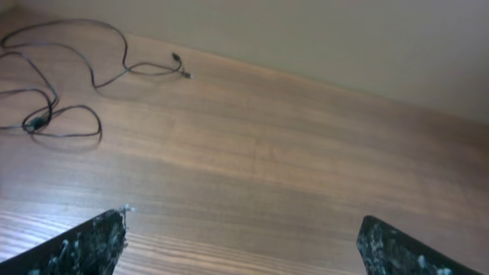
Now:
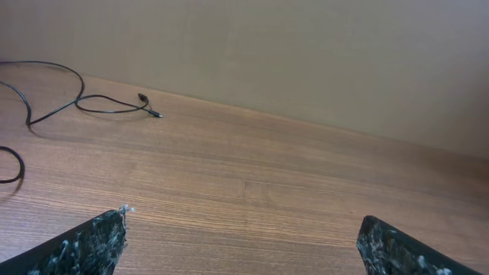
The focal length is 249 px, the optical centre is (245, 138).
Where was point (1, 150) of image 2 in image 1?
[82, 108]
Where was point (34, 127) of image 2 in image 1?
[99, 89]
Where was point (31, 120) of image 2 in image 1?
[96, 82]
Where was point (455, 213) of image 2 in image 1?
[430, 176]
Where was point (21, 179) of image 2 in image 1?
[100, 132]
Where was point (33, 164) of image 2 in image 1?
[105, 120]
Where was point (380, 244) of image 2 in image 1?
on the gripper
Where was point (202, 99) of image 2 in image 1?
[226, 57]
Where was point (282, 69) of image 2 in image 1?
[302, 33]
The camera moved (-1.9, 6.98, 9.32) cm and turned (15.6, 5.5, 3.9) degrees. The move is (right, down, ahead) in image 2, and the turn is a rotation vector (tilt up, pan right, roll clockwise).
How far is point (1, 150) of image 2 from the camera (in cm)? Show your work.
Same point in image 1: (82, 108)
Lens distortion: small
Corrected for the turn = (82, 108) rotated by (-15.6, -5.5, -3.9) degrees = (44, 190)
Shift in x = 44 - 1 = 43 px
Pixels from centre = 44 - 245 = -201 px
Depth = (focal length * move right - pixels from centre * move ahead) / shift = (249 * (-1.9) - (-201) * 9.32) / 43 = (-473.1 - (-1873.32)) / 43 = 1400.22 / 43 = 32.6 cm
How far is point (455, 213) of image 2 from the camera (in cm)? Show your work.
Same point in image 1: (430, 176)
Lens distortion: small
Corrected for the turn = (430, 176) rotated by (-15.6, -5.5, -3.9) degrees = (411, 233)
Shift in x = 411 - 455 = -44 px
Pixels from centre = 411 - 245 = 166 px
Depth = (focal length * move right - pixels from centre * move ahead) / shift = (249 * (-1.9) - 166 * 9.32) / (-44) = (-473.1 - 1547.12) / (-44) = -2020.22 / (-44) = 45.9 cm
